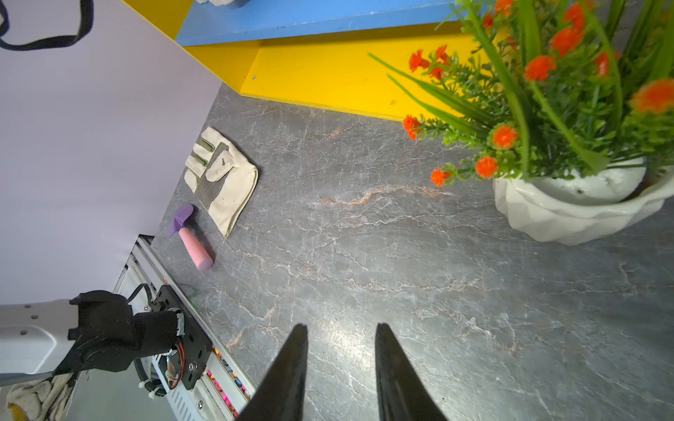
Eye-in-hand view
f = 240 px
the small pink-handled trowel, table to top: 27 millimetres.
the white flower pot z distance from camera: 160 millimetres.
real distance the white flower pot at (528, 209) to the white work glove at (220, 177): 469 millimetres.
